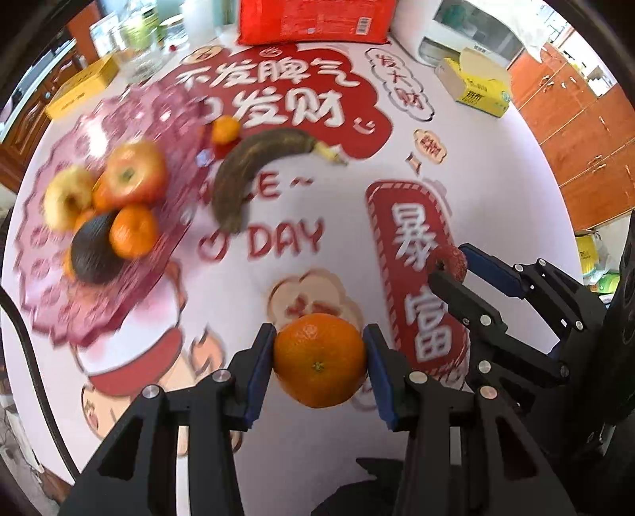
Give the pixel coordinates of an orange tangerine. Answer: <320, 360>
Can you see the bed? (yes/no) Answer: no
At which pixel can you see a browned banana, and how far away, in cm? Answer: <254, 167>, 21 centimetres
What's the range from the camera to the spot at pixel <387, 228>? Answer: around 23 centimetres
